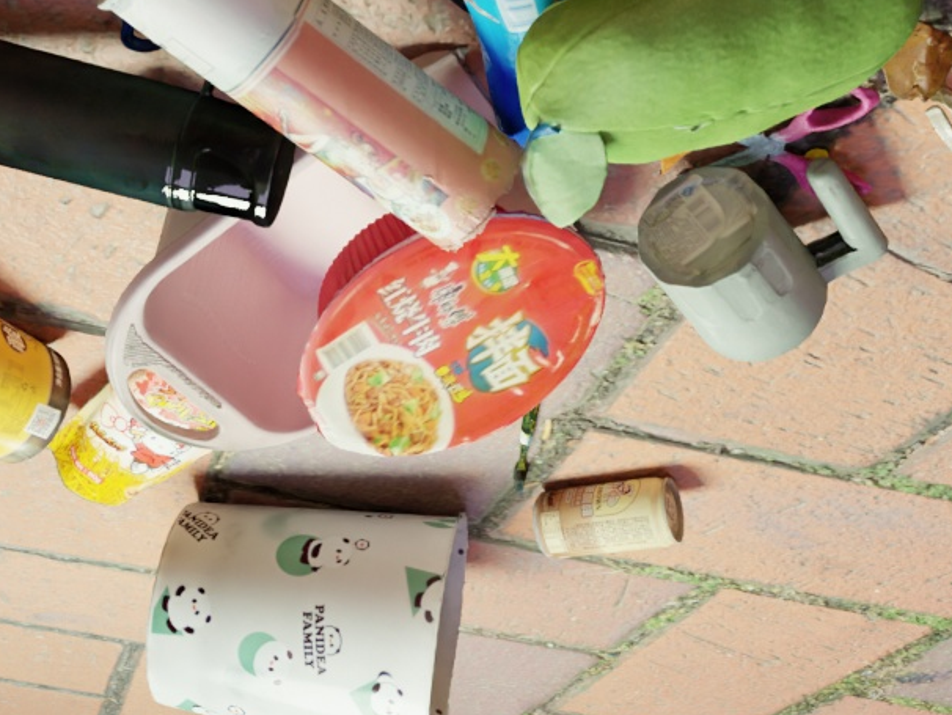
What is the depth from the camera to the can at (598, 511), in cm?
121.2
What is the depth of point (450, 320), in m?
0.827
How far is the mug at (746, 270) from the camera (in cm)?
84.0
